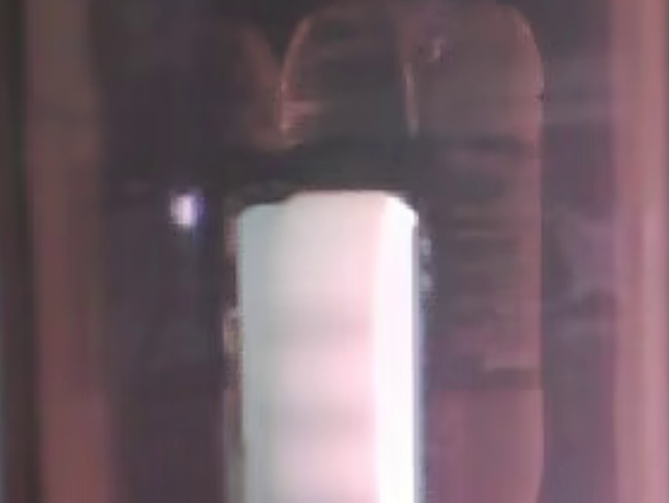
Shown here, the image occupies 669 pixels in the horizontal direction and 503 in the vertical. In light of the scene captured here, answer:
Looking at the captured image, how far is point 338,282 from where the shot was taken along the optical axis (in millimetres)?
105

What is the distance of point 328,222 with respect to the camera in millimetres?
106

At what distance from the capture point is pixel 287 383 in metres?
0.10

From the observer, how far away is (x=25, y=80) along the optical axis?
14.4cm

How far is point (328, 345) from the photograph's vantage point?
10.4cm
